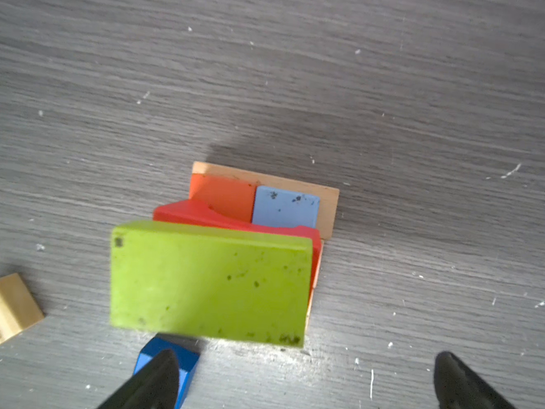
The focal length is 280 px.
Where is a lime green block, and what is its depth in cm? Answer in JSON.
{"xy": [198, 280], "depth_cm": 8.1}
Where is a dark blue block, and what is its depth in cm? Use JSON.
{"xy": [187, 358], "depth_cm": 16.0}
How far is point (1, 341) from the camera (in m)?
0.154
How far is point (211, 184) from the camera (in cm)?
12.4
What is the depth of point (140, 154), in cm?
15.3
